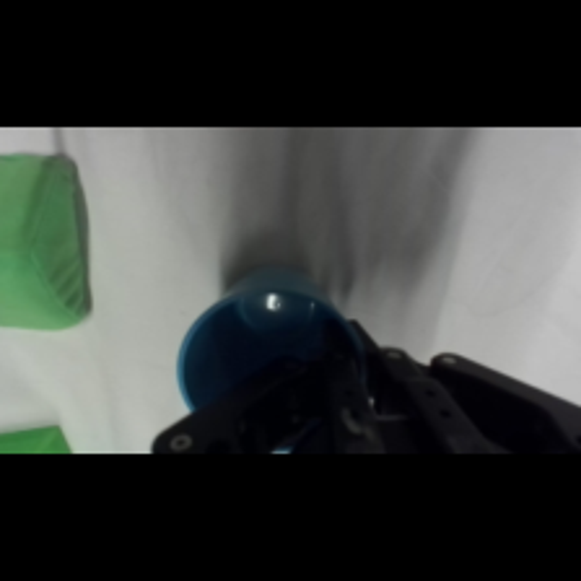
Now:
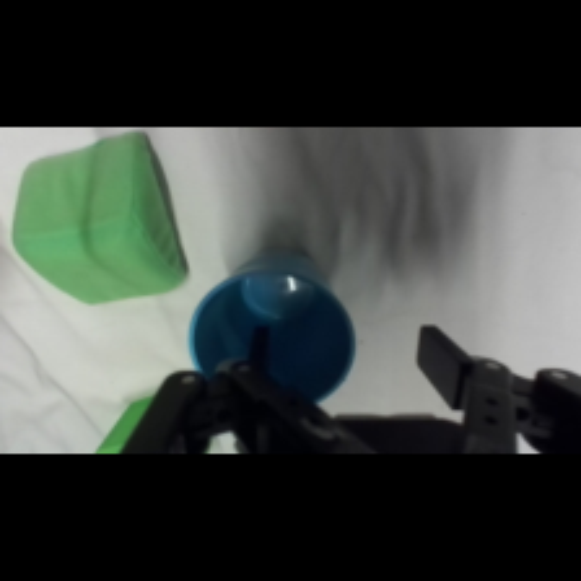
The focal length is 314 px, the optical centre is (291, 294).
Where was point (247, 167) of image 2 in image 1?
[180, 226]
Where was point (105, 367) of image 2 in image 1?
out of view
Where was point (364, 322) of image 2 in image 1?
hidden
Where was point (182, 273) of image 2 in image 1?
[83, 312]
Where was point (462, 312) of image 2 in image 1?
hidden
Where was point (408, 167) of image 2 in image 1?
[333, 266]
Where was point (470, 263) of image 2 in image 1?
hidden
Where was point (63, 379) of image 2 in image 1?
out of view
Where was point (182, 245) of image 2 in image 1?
[91, 283]
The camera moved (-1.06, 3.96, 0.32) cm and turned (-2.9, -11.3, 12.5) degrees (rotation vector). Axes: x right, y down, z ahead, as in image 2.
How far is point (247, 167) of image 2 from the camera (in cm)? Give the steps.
In image 1: (180, 226)
Lens distortion: small
Corrected for the turn = (180, 226) rotated by (2.9, 11.3, -12.5) degrees = (232, 231)
Shift in y = 231 − 167 = 64 px
Pixels from centre = 231 − 294 = -63 px
Depth = (focal length × move down − pixels from centre × move ahead) ÷ shift = (314 × 3.96 − (-63) × 0.32) ÷ 64 = (1243.44 − (-20.16)) ÷ 64 = 1263.6 ÷ 64 = 19.7 cm
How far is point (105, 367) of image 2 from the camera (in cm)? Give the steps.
In image 1: out of view, so can't triangulate
Estimated depth ≈ 25.5 cm
